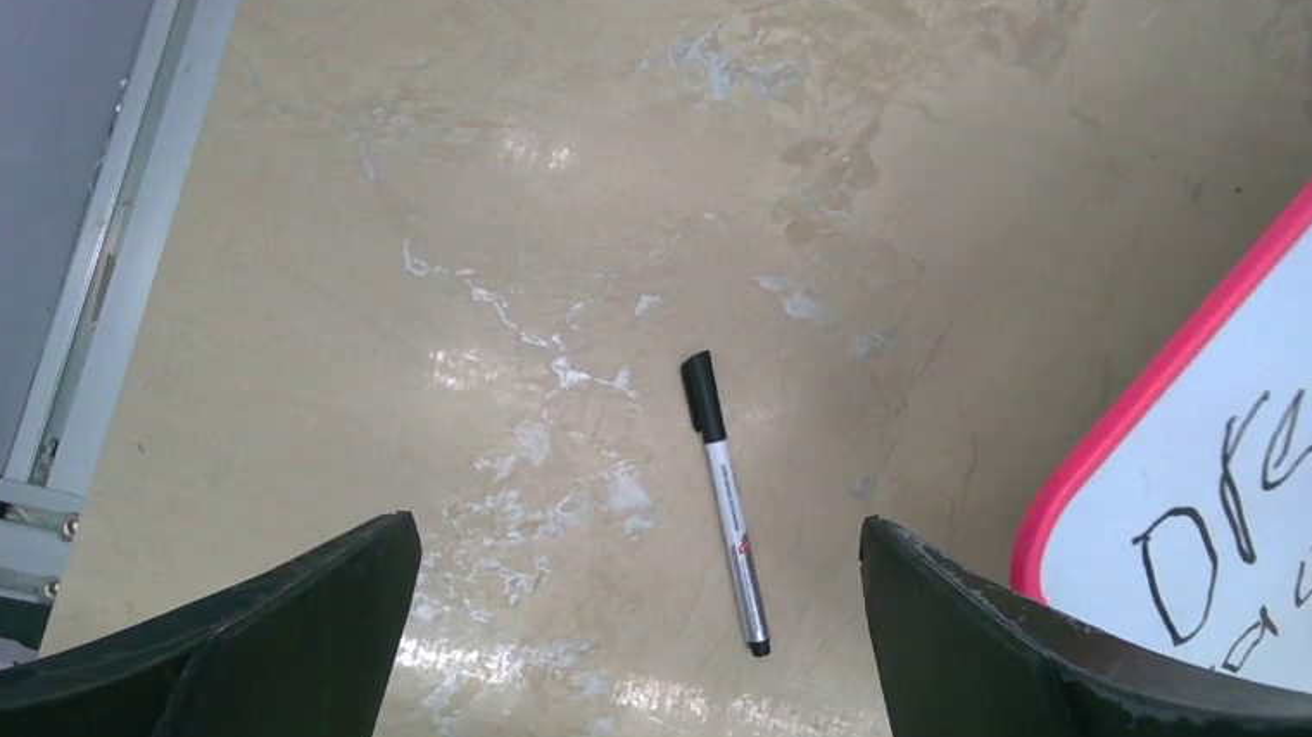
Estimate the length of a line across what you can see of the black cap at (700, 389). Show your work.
Real size ≈ 4.0 cm
Edges: (694, 356), (712, 442)
Size in pixels = √((712 - 694)² + (442 - 356)²) = 88 px
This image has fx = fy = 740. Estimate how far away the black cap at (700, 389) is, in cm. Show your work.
Distance = focal length · real size / size in pixels = 740 · 4.0 / 88 = 33.6 cm
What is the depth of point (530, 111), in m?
0.35
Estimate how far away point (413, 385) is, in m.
0.34
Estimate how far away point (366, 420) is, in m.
0.34
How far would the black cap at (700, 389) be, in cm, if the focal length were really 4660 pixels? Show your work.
Distance = focal length · real size / size in pixels = 4660 · 4.0 / 88 = 211.8 cm
